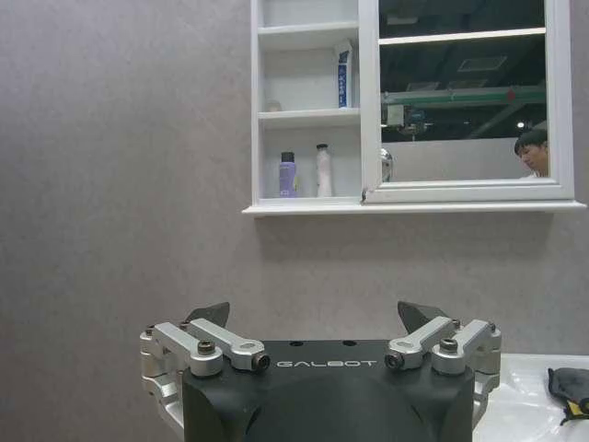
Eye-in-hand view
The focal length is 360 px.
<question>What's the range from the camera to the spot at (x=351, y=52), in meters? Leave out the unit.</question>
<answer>0.933</answer>
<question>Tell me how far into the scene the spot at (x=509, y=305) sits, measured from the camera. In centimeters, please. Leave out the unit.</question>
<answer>90.7</answer>
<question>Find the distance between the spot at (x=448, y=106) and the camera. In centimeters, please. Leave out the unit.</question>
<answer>86.7</answer>
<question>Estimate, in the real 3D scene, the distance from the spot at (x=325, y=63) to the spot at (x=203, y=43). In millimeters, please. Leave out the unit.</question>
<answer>350</answer>
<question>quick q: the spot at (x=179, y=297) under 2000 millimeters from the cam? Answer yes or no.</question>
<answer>Yes.</answer>
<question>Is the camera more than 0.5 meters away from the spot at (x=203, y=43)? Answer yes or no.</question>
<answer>Yes.</answer>
